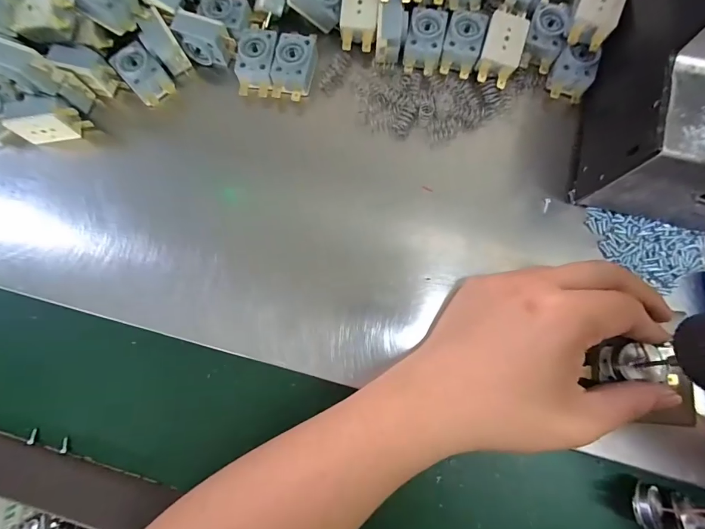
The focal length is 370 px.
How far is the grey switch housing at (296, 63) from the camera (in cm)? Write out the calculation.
Edges: (311, 34), (296, 101)
Actual size ≈ 5.1 cm
Size in the image = √((311 − 296)² + (101 − 34)²) = 69 px
Depth = focal length × actual size / size in the image = 370 × 5.1 / 69 = 27.3 cm
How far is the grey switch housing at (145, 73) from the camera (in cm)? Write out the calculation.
Edges: (122, 48), (163, 98)
Actual size ≈ 4.8 cm
Size in the image = √((163 − 122)² + (98 − 48)²) = 65 px
Depth = focal length × actual size / size in the image = 370 × 4.8 / 65 = 27.3 cm
